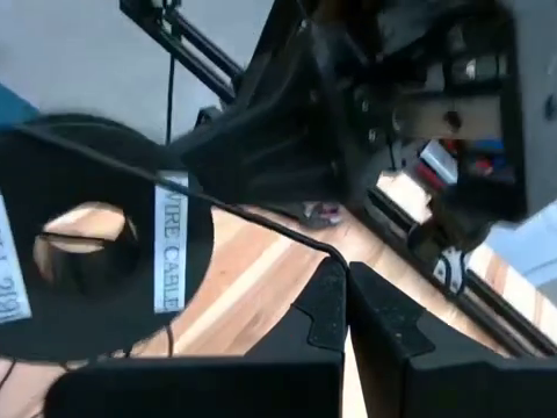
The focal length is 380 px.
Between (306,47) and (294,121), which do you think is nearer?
(306,47)

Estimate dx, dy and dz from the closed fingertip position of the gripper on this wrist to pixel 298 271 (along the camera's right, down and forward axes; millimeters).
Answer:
(8, 63, 387)

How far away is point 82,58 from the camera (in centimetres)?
157.3

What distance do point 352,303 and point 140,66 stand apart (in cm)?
181.9

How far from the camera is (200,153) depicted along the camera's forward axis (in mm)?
126

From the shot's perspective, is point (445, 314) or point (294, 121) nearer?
point (294, 121)

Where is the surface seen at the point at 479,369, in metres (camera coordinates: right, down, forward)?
(0.022, 0.017, 0.038)

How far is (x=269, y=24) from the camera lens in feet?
1.64

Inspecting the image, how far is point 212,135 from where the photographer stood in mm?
126

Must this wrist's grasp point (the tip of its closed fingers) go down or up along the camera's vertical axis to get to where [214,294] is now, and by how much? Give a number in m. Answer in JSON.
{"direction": "down", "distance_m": 0.078}

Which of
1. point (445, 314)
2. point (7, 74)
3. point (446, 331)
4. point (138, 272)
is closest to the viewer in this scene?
point (446, 331)

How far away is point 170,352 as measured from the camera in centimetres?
38.6

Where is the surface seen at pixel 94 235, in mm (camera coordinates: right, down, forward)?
(-198, 28, 423)

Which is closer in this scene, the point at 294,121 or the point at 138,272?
the point at 138,272

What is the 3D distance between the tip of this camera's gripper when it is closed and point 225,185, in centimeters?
5.3

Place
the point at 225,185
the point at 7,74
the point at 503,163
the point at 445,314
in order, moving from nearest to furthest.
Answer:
the point at 503,163 < the point at 225,185 < the point at 445,314 < the point at 7,74

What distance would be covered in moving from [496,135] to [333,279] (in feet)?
0.16

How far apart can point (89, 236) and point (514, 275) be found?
687mm

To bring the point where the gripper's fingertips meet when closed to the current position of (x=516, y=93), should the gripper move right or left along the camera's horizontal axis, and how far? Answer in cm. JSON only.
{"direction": "right", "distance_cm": 2.9}

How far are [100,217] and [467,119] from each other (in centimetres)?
42.5

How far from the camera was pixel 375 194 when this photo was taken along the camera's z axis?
60.5cm

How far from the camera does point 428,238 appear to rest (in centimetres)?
54.8

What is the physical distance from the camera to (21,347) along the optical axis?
10.0cm

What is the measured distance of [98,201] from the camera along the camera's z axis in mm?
99

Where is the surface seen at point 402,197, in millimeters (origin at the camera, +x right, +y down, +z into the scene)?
(219, -19, 649)

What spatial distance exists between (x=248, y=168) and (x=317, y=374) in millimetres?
104

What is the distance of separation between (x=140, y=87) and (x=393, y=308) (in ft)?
5.67
